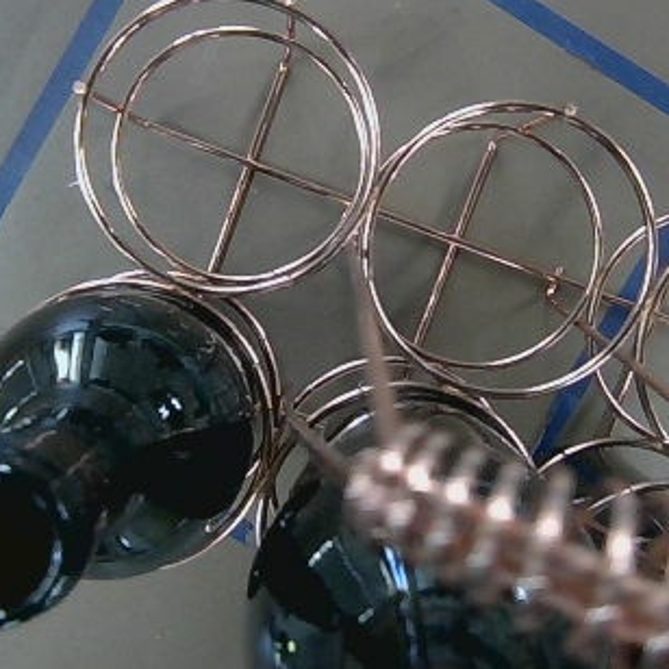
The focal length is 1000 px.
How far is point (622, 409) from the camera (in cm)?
41.0
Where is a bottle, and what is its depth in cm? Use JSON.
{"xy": [109, 424], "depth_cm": 21.3}
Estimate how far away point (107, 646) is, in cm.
42.0
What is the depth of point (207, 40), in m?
0.39
